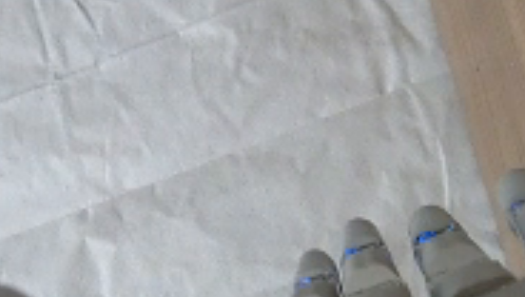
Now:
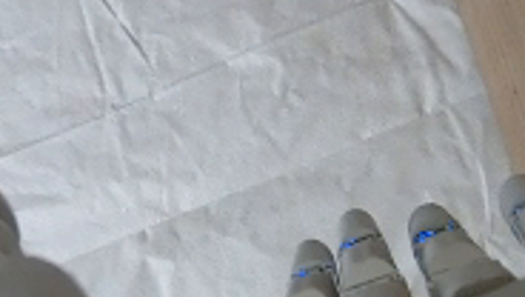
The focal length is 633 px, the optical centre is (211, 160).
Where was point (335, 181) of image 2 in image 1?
[288, 162]
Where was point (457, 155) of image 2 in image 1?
[418, 137]
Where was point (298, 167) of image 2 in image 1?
[250, 145]
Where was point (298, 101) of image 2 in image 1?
[252, 75]
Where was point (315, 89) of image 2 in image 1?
[270, 64]
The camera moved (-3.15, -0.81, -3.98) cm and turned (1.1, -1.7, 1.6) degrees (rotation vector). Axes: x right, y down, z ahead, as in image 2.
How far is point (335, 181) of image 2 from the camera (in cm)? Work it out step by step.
Match in image 1: (288, 162)
Lens distortion: small
With the camera's turn undone = (288, 162) rotated by (-1.1, 1.7, -1.6) degrees = (307, 172)
Disparity in x = 307 − 335 = -28 px
Pixels from centre = 307 − 211 = 96 px
Depth = (focal length × move right − pixels from centre × move ahead) ÷ disparity = (633 × (-3.15) − 96 × (-3.98)) ÷ (-28) = (-1993.95 − (-382.08)) ÷ (-28) = -1611.87 ÷ (-28) = 57.6 cm
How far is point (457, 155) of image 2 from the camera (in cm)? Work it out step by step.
Match in image 1: (418, 137)
Lens distortion: small
With the camera's turn undone = (418, 137) rotated by (-1.1, 1.7, -1.6) degrees = (438, 143)
Disparity in x = 438 − 457 = -19 px
Pixels from centre = 438 − 211 = 227 px
Depth = (focal length × move right − pixels from centre × move ahead) ÷ disparity = (633 × (-3.15) − 227 × (-3.98)) ÷ (-19) = (-1993.95 − (-903.46)) ÷ (-19) = -1090.49 ÷ (-19) = 57.4 cm
